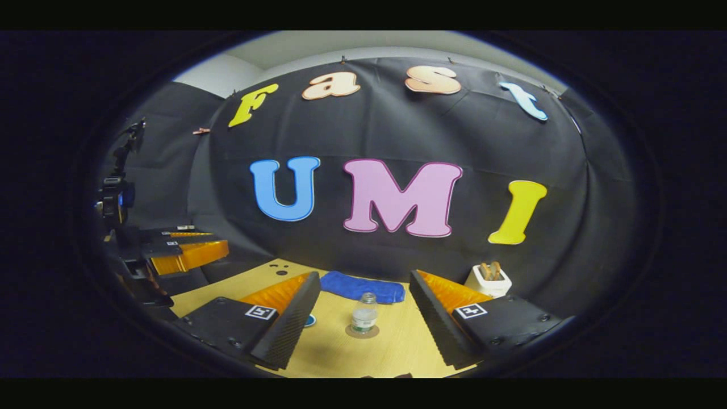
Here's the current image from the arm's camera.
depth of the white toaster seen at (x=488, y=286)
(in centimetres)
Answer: 42.2
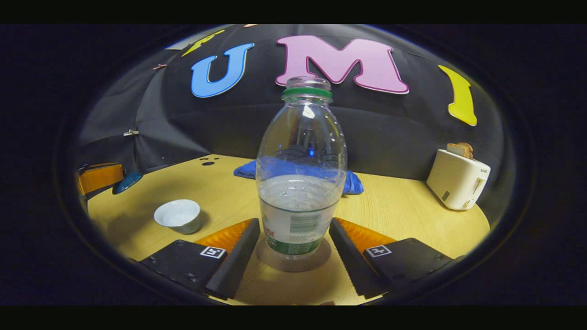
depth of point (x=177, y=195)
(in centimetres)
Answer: 25.2
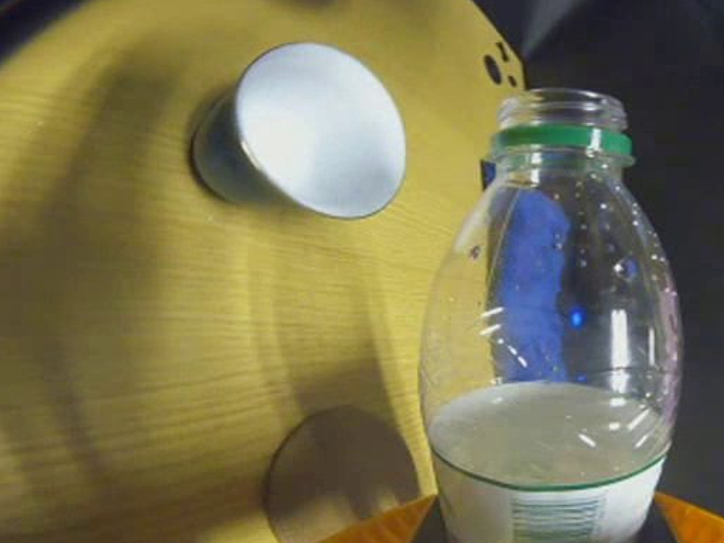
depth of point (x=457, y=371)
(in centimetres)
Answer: 9.3
